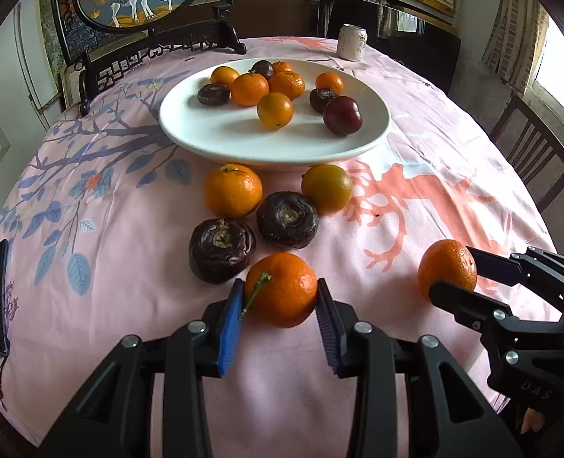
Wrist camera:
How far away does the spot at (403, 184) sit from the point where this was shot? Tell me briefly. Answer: 0.195 m.
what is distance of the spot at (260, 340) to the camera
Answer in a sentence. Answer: It's 0.122 m away.
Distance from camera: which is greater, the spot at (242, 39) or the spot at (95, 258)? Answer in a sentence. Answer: The spot at (242, 39) sits farther back.
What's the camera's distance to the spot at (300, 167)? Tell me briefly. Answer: About 0.161 m.
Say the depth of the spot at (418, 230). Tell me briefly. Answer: About 0.169 m from the camera.
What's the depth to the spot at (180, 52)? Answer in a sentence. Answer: I'd estimate 0.429 m.
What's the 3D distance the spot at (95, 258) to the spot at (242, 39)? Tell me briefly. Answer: Close to 0.677 m.
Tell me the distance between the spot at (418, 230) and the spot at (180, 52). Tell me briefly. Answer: approx 0.663 m
